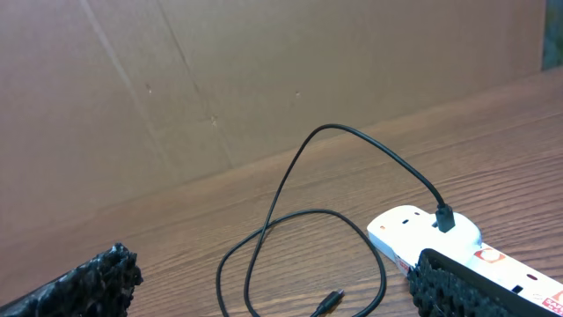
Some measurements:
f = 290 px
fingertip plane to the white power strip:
16 centimetres
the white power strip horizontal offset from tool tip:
12 centimetres right
